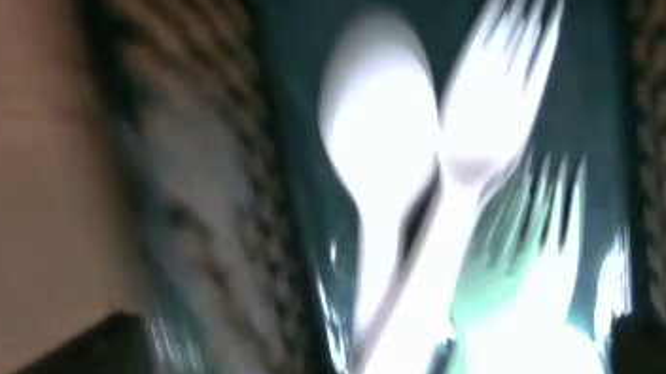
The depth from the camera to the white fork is 17.9 centimeters.
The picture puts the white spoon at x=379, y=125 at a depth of 18.4 centimeters.
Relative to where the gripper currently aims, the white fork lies 4.0 centimeters to the right and 1.2 centimeters up.
